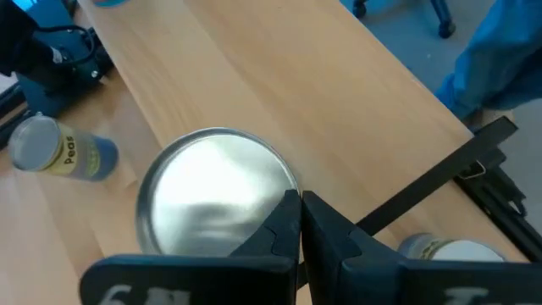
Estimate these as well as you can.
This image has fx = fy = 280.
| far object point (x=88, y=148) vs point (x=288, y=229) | point (x=88, y=148) |
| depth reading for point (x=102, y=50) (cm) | 44 |
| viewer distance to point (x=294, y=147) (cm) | 21 |
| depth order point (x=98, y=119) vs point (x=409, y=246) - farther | point (x=98, y=119) |
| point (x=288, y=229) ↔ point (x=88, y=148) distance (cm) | 38 |
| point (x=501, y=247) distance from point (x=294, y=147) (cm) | 28 |
